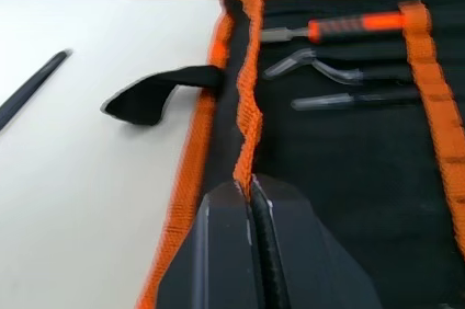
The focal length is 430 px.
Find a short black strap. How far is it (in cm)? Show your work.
Position in the image: (137, 105)
Opposite edges: (119, 118), (214, 65)
Size in the image = √((214 - 119)² + (118 - 65)²) = 109 px
True size ≈ 4.9 cm
Depth = focal length × true size / size in the image = 430 × 4.9 / 109 = 19.3 cm
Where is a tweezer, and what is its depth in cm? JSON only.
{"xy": [11, 107], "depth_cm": 23.2}
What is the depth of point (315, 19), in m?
0.215
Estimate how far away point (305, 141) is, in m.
0.166
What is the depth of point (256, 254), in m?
0.065
